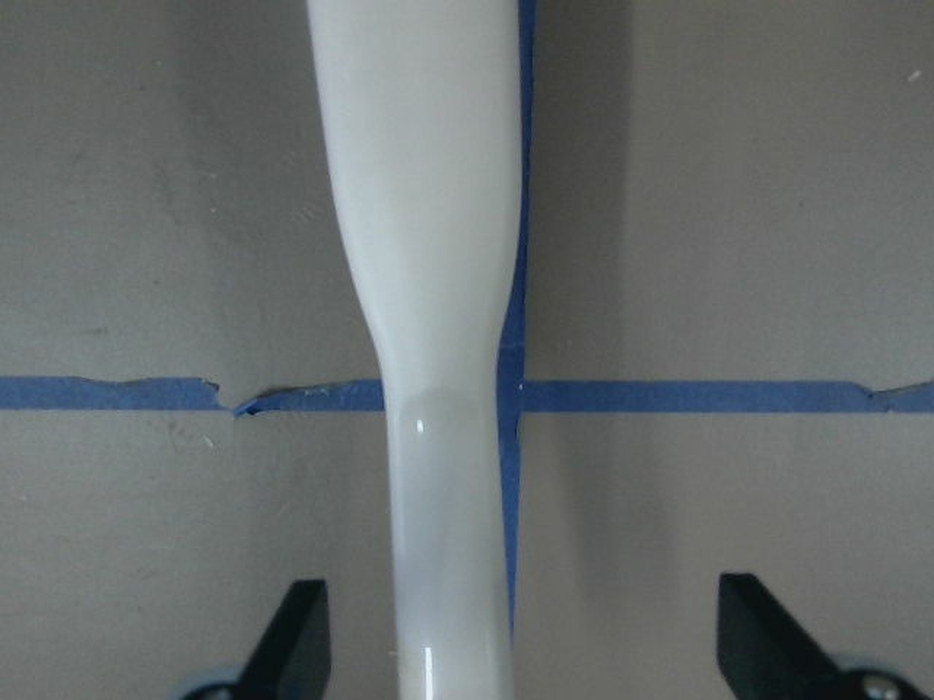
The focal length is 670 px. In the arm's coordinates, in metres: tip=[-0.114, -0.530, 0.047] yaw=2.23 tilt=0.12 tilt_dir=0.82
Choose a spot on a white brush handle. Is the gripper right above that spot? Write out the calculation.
White brush handle: at (416, 73)
Where the gripper would land: (506, 507)
Error right in the image ≈ -0.020 m
Error up in the image ≈ 0.115 m
Image right, in the arm's axes = (cos(yaw), sin(yaw)) = (cos(2.23), sin(2.23)) = (-0.612, 0.790)
Image up, in the arm's axes = (-sin(yaw), cos(yaw)) = (-0.790, -0.612)
Move = error right × image right + error up × image up = -0.020 × (-0.612, 0.790) + 0.115 × (-0.790, -0.612) = (-0.079, -0.086) m
Target = tip + move = (-0.114, -0.530) + (-0.079, -0.086) = (-0.193, -0.616) m
Distance to move = √((-0.079)² + (-0.086)²) = 0.117 m
Lined up (within 0.02 m)? 0.117 ≥ 0.02, so no
